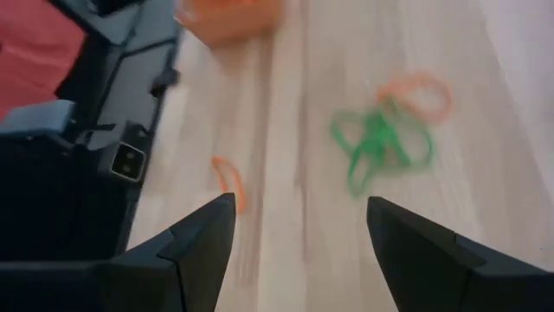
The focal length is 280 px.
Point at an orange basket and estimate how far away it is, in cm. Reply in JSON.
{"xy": [222, 21], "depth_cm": 38.8}
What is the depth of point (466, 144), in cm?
24.1
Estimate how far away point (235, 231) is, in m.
0.29
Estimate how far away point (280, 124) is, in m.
0.33
